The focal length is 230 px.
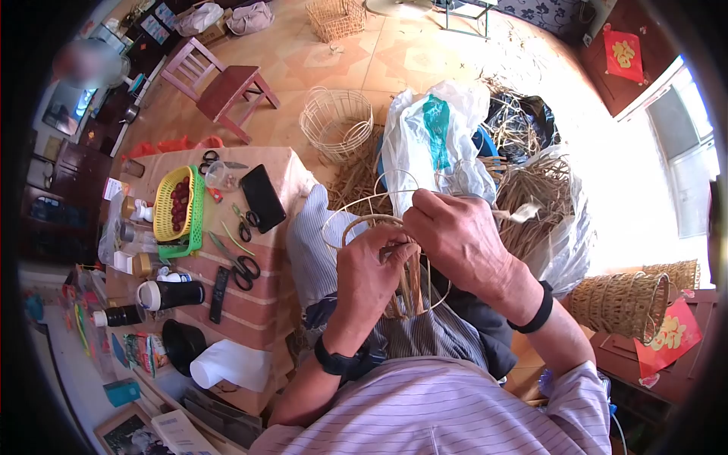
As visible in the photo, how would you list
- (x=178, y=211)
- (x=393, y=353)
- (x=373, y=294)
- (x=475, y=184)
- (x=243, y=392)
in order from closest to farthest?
(x=373, y=294), (x=393, y=353), (x=243, y=392), (x=178, y=211), (x=475, y=184)

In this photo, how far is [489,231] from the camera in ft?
0.72

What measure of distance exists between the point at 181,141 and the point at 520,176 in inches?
59.49

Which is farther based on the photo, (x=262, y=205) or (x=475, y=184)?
(x=475, y=184)

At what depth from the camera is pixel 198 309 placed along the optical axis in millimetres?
488

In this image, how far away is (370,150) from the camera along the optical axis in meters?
0.93

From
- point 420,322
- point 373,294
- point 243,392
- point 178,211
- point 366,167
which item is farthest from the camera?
point 366,167

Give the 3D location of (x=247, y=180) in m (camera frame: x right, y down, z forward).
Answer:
(-0.308, -0.133, 0.521)

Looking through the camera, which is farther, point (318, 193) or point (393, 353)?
point (318, 193)

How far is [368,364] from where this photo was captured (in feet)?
0.96

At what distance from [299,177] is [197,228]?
1.013 feet

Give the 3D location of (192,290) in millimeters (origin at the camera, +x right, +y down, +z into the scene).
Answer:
(-456, 148, 460)

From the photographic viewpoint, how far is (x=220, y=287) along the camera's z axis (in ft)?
1.55

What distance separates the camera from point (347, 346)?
0.27 meters

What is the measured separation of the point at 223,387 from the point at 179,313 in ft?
0.82

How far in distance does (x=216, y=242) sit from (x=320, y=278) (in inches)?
12.50

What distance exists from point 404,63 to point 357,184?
2.475 feet

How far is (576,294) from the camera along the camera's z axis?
721mm

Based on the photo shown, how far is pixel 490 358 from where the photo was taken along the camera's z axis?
0.35 m

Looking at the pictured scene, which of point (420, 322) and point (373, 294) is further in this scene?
point (420, 322)

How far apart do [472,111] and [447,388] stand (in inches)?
33.51

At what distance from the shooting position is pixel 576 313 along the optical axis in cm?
64.8

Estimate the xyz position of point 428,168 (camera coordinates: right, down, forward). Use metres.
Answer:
(0.197, -0.213, 0.735)
